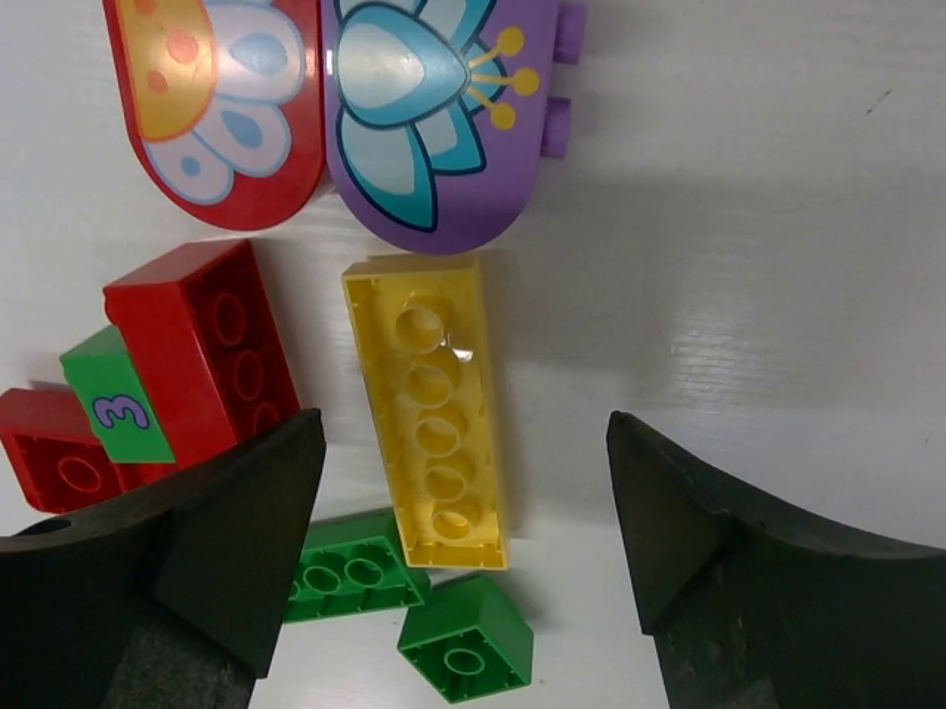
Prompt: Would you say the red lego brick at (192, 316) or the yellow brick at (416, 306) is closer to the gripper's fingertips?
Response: yellow brick

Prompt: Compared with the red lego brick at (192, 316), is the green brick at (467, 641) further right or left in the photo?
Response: right

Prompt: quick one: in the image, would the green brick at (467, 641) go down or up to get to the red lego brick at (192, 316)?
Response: up

